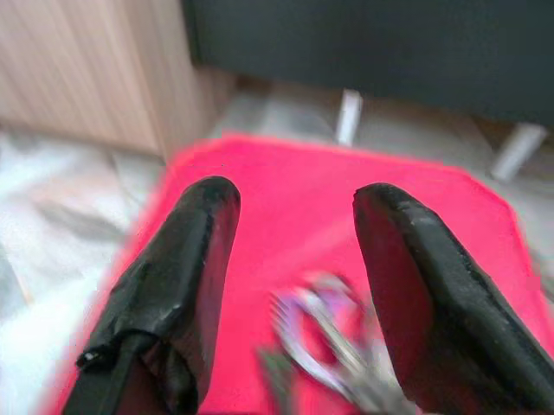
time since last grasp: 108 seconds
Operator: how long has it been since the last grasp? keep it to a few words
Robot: 108 seconds
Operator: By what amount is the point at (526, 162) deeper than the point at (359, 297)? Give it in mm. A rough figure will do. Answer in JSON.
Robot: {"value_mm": 719}
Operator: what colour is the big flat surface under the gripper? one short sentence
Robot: it's a bright pinkish red.
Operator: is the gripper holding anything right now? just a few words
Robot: no, nothing between the fingers
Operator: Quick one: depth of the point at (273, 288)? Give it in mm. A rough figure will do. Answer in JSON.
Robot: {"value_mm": 206}
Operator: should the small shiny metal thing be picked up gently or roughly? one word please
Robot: gently
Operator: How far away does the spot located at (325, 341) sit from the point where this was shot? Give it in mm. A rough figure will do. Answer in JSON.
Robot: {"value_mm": 178}
